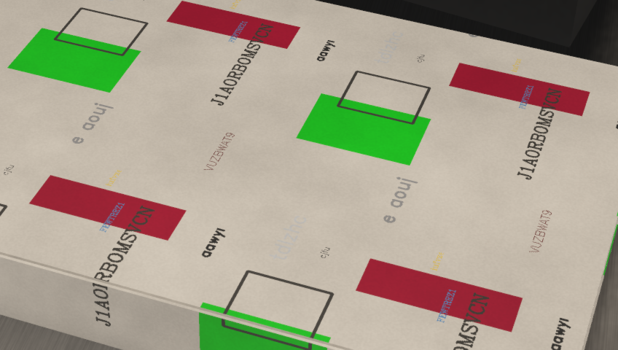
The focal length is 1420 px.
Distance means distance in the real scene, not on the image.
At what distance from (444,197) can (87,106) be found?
12.3 centimetres

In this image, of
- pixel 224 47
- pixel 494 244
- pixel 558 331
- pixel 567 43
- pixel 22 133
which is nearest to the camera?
pixel 558 331

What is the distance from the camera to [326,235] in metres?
0.43

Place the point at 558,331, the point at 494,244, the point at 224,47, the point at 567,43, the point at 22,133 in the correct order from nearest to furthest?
the point at 558,331 → the point at 494,244 → the point at 22,133 → the point at 224,47 → the point at 567,43

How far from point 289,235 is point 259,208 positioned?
0.60 inches

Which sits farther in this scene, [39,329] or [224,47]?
[224,47]

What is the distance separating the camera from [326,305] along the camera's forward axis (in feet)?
1.33

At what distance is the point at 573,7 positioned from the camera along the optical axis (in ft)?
1.78

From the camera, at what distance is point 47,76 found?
484 mm

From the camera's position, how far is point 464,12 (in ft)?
1.85

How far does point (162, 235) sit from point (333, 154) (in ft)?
0.21

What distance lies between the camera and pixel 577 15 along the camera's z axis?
54.8 cm

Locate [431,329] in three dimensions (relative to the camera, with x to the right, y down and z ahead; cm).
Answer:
(3.5, 4.3, 40.1)

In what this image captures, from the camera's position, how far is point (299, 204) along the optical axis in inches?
17.28

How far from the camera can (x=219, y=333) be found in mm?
407

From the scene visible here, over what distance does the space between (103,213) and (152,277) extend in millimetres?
32

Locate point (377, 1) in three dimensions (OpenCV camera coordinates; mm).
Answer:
(27, -70, 573)

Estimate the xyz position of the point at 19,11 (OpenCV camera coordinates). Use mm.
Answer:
(-105, -59, 514)

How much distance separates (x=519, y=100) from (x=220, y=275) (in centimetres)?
13.0

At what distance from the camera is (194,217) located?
0.43 metres

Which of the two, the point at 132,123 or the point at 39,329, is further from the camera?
the point at 132,123
